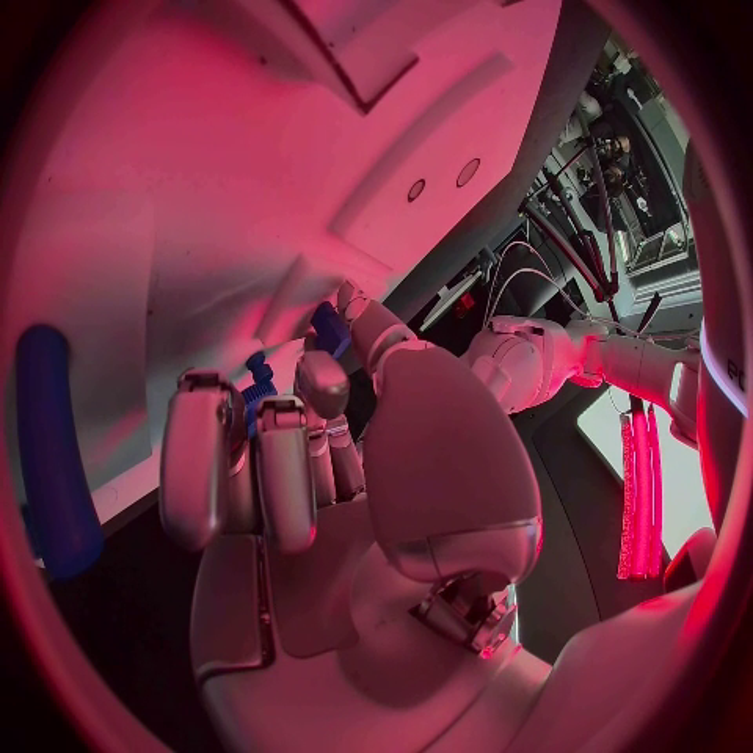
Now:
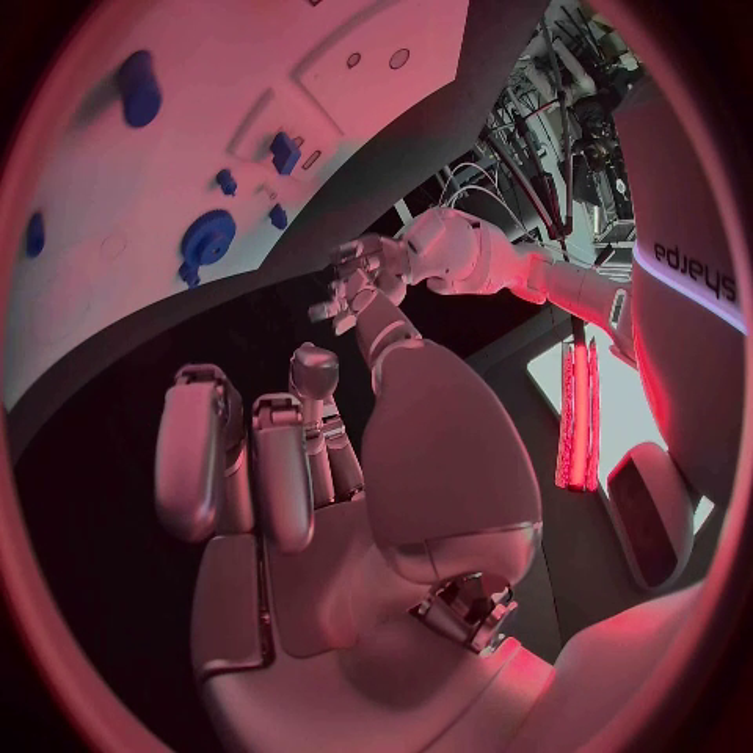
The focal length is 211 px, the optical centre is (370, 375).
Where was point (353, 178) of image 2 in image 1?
[400, 295]
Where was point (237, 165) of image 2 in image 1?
[266, 345]
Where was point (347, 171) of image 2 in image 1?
[394, 294]
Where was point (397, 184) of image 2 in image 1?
[441, 280]
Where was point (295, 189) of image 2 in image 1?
hidden
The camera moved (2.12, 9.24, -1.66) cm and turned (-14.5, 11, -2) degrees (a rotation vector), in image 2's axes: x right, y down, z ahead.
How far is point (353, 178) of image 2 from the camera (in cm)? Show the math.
Same point in image 1: (400, 295)
Lens distortion: too large to triangulate
Depth by eye ≈ 28.8 cm
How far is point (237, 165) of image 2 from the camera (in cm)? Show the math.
Same point in image 1: (266, 345)
Lens distortion: too large to triangulate
Depth by eye ≈ 12.2 cm
